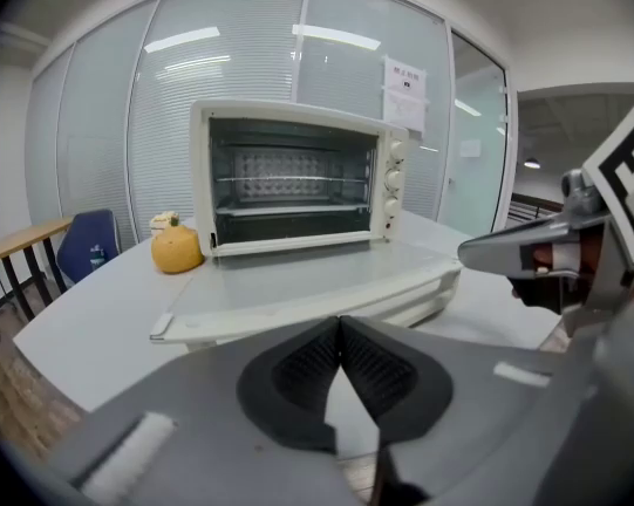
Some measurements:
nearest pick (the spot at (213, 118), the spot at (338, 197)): the spot at (213, 118)
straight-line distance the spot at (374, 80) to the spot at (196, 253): 120.4 cm
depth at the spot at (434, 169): 97.2 cm
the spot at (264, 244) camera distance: 30.4 cm
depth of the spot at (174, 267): 25.2 cm
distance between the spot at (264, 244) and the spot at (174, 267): 15.9 cm
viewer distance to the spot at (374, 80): 69.8 cm
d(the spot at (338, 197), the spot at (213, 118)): 36.4 cm
